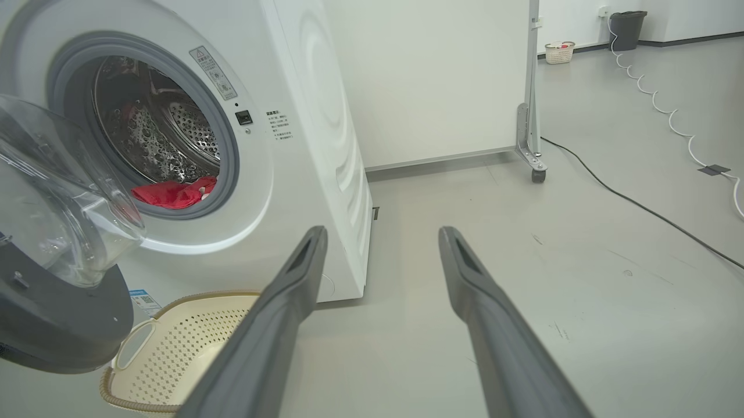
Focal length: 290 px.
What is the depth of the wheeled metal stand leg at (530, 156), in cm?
97.3
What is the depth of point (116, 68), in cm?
52.0
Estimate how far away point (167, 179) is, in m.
0.616
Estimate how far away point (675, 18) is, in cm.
180.3
